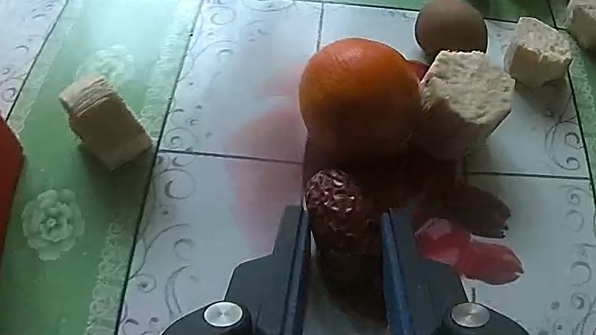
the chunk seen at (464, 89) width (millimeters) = 25
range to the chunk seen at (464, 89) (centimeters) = 13.3
